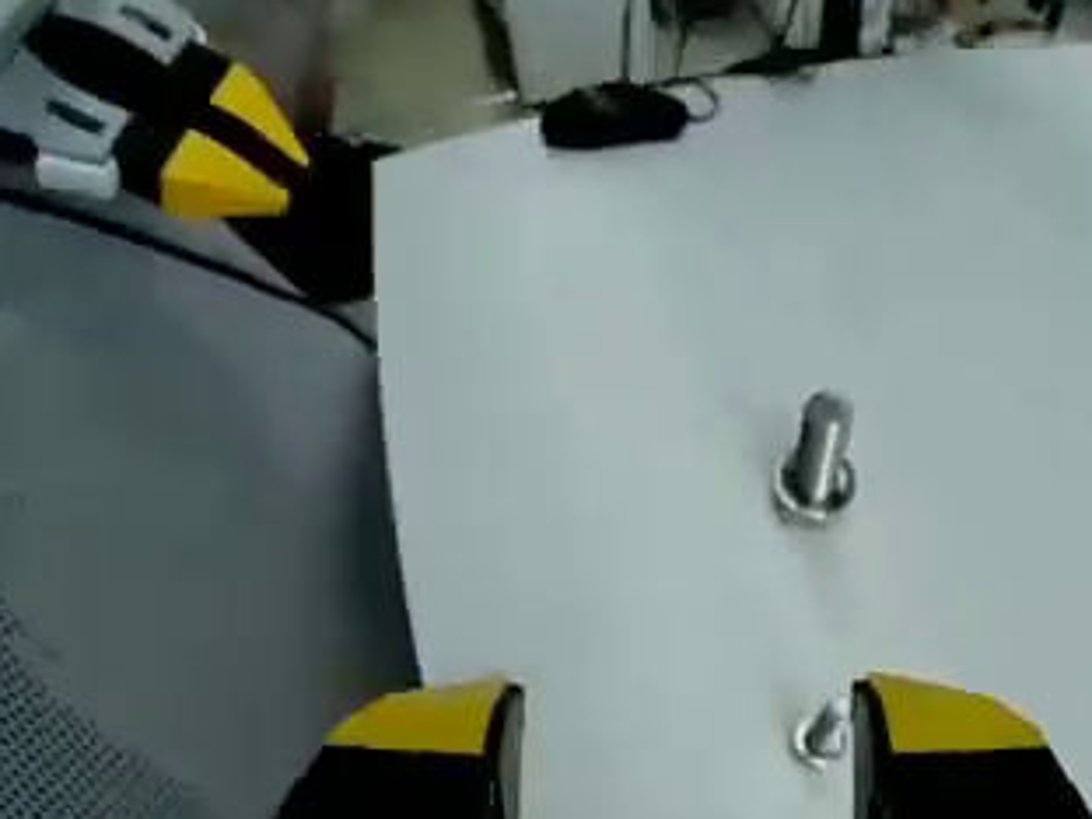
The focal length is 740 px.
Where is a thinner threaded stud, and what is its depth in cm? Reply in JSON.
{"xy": [824, 733], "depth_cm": 24.7}
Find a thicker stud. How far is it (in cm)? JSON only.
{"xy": [817, 460], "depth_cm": 29.4}
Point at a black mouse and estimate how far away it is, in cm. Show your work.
Position in the image: (610, 117)
Opposite edges: (540, 115), (691, 115)
Apparent span = 691 - 540 = 151 px
True span ≈ 11.7 cm
Distance = focal length · true span / apparent span = 740 · 11.7 / 151 = 57.3 cm
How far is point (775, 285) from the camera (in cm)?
43.1
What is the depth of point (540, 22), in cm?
204.4
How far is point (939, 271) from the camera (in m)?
0.431
